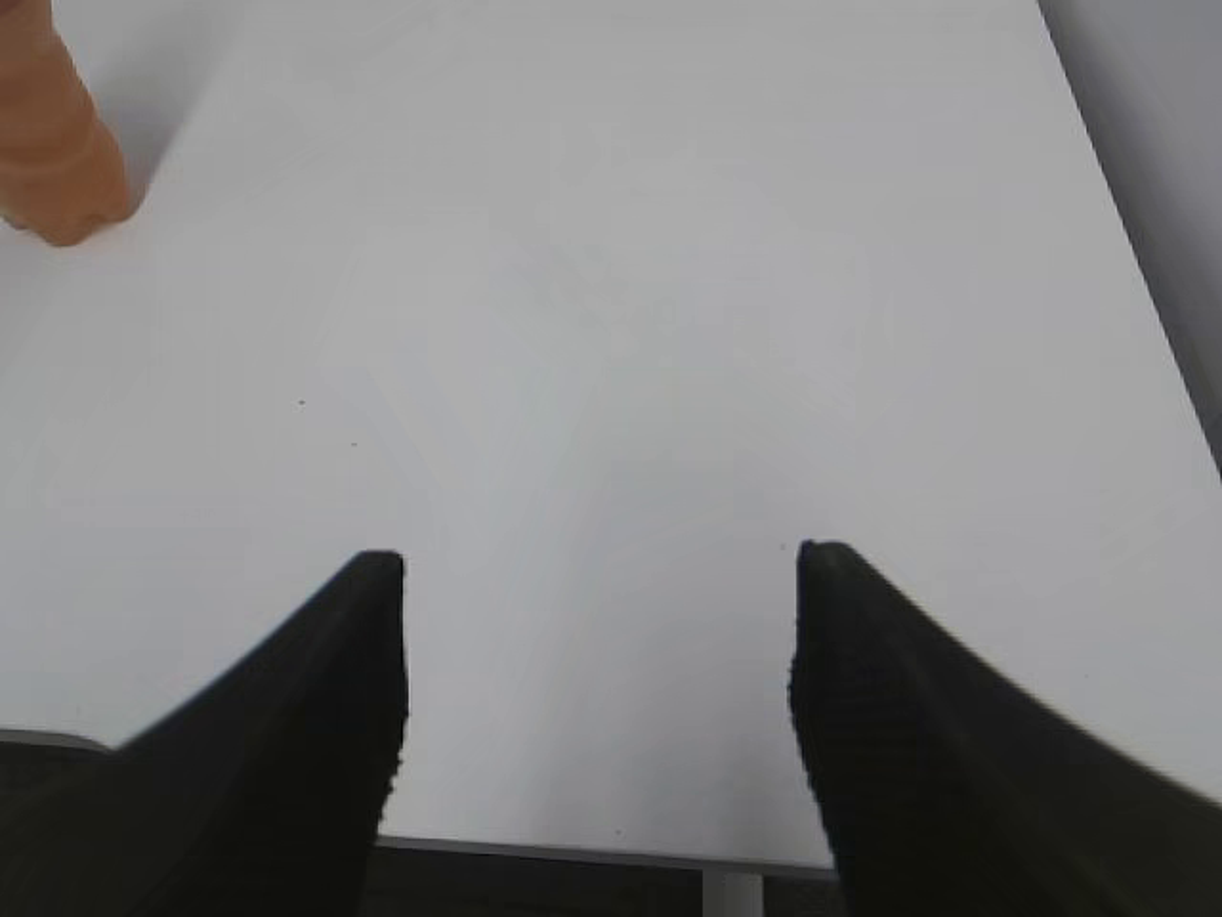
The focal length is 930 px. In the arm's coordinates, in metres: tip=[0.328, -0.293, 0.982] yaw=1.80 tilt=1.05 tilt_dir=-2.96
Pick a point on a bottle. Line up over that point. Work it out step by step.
Bottle: pixel (65, 190)
Where the gripper would land: (549, 900)
Offset right in the image: about -0.224 m
Offset up in the image: about 0.291 m
Image right, in the arm's axes = (cos(yaw), sin(yaw)) = (cos(1.80), sin(1.80)) = (-0.227, 0.974)
Image up, in the arm's axes = (-sin(yaw), cos(yaw)) = (-0.974, -0.227)
Move = offset right * image right + offset up * image up = -0.224 * (-0.227, 0.974) + 0.291 * (-0.974, -0.227) = (-0.233, -0.284) m
Goal = tip + move = (0.328, -0.293) + (-0.233, -0.284) = (0.095, -0.577) m
Distance to move = sqrt((-0.233)^2 + (-0.284)^2) = 0.367 m
Lined up before moving (within 0.02 m)? 0.367 >= 0.02, so no
